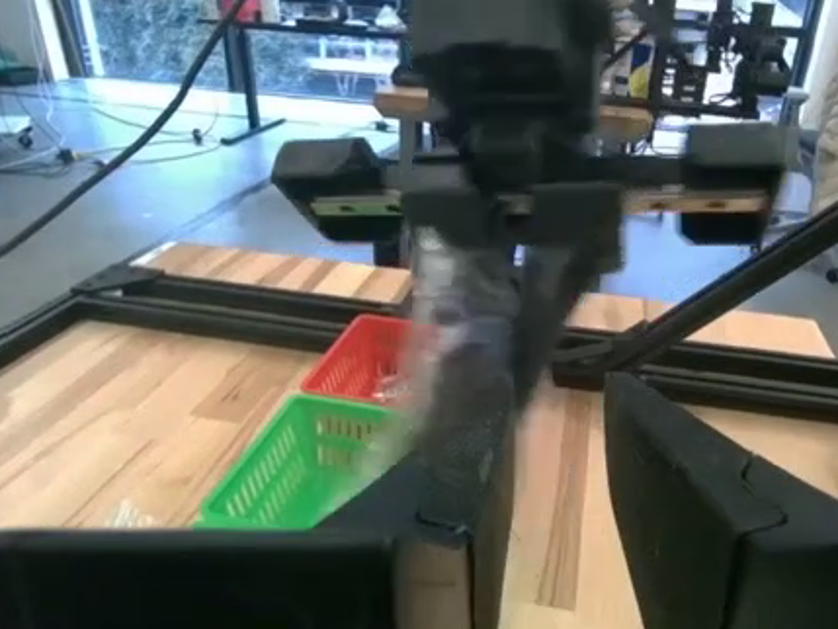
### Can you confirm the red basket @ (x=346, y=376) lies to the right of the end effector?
No.

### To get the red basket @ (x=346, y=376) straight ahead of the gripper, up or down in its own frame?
Down.

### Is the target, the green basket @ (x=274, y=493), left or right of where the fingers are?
Left.

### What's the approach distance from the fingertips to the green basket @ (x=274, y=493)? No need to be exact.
Approximately 9 inches.

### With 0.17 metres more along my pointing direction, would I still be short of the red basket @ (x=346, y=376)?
Yes.

